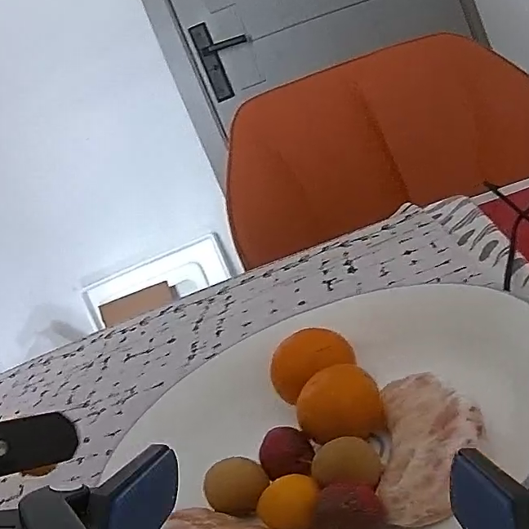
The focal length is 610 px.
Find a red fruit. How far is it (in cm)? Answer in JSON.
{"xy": [349, 514], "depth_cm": 20.1}
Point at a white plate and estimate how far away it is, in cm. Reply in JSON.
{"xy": [486, 341], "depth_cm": 25.9}
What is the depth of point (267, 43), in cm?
158.0
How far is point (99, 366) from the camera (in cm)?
49.1
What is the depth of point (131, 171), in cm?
170.0
